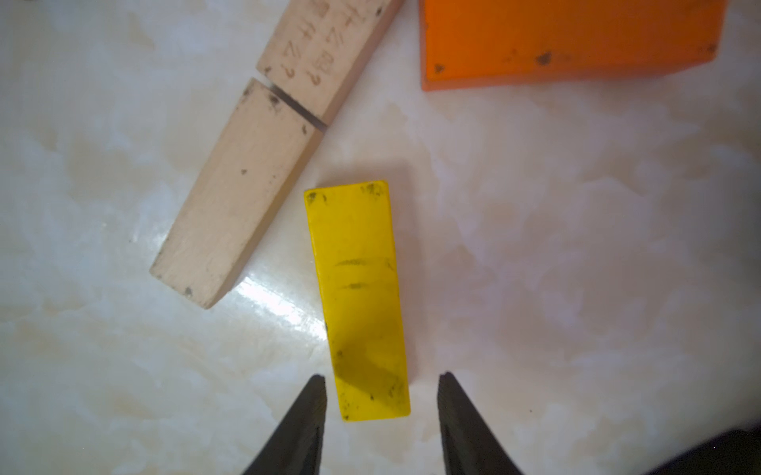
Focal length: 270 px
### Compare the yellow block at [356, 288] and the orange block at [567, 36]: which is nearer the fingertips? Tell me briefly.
Should be the yellow block.

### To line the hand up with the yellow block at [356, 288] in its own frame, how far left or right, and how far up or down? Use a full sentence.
It's 0.8 cm to the left and 3.2 cm up in the gripper's frame.

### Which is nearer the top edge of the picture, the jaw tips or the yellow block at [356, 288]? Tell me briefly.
The yellow block at [356, 288] is nearer the top of the picture than the jaw tips.

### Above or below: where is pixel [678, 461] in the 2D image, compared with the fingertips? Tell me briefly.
In the 2D image, pixel [678, 461] is below the fingertips.

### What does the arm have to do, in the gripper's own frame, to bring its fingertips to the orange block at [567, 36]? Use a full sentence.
Move the gripper 5.8 cm to the right, 10.3 cm up and 3.7 cm forward.

